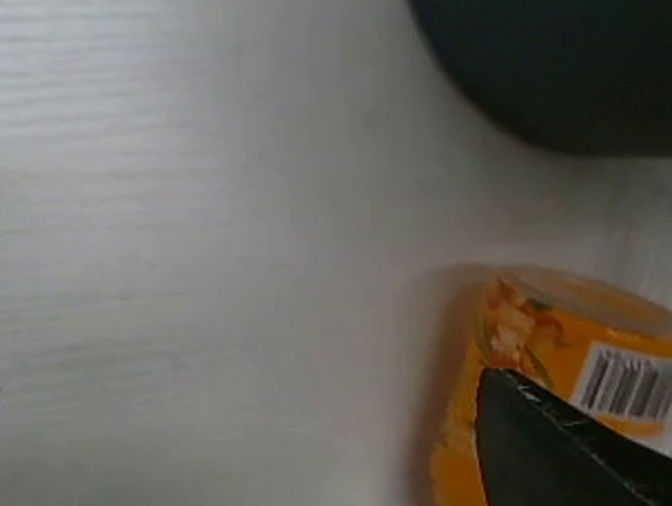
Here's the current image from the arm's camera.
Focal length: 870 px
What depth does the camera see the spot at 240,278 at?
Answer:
27 centimeters
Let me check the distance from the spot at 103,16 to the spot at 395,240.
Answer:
12 centimeters
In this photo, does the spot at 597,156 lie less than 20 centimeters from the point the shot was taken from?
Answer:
no
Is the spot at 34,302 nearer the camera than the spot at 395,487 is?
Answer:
yes
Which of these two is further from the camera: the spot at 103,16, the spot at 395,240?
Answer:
the spot at 395,240
